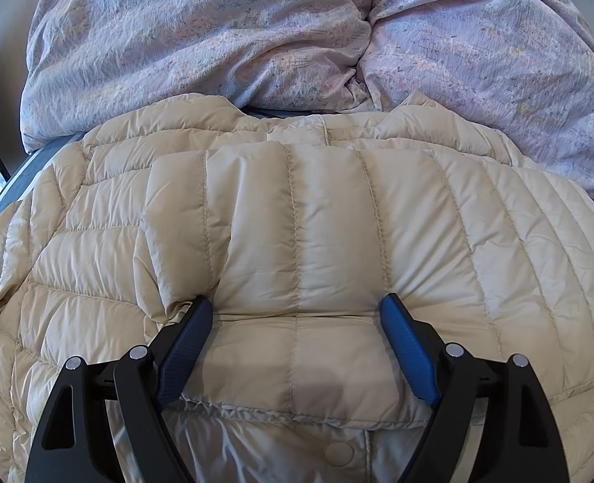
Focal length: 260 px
Query: The surface at x=466, y=358 further away than the surface at x=323, y=72? Write 1 for yes and 0 for no.
Result: 0
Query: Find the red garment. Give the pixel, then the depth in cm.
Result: This image doesn't seem to have a red garment in it.
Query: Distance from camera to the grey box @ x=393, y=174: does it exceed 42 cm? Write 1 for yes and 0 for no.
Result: No grey box in view, so I can't say.
